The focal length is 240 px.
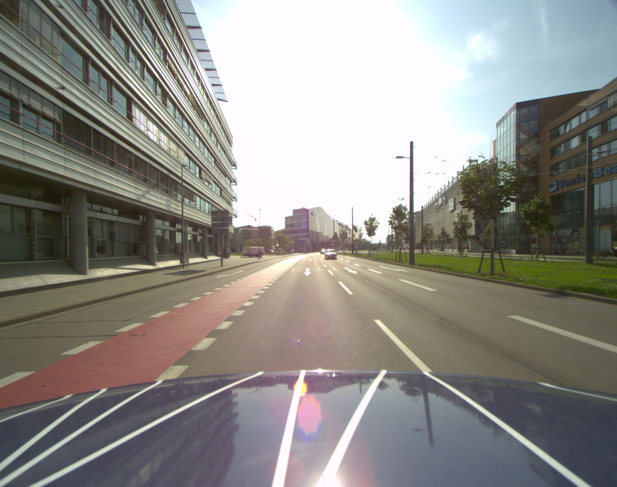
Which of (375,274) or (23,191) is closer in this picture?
(23,191)

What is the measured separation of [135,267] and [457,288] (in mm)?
17538

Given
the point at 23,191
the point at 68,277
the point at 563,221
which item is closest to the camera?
the point at 23,191

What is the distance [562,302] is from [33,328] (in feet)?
44.1

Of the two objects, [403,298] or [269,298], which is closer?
[403,298]

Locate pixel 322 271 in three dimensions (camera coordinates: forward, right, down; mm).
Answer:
(16924, 949, 2033)

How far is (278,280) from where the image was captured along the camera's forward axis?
1295 cm

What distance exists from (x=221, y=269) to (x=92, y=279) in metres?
9.45

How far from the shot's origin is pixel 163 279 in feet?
43.5

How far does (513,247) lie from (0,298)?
212 feet

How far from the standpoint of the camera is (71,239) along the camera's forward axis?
34.7ft

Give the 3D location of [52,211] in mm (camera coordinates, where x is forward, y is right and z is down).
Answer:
(10077, -11060, -1340)

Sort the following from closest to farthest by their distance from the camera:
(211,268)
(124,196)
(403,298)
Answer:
(403,298) → (124,196) → (211,268)

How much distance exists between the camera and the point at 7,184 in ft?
28.5

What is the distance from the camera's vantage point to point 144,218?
17156 millimetres

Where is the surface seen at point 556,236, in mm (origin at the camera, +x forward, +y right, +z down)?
(42570, 43151, -1218)

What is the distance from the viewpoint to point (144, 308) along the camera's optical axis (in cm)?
728

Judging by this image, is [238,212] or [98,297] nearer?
[98,297]

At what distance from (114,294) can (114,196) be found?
20.7 feet

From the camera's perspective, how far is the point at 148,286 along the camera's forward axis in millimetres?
11111

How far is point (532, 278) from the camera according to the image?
38.7ft

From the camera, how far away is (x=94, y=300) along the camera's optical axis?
8110 millimetres

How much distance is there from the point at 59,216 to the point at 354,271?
15.8 metres
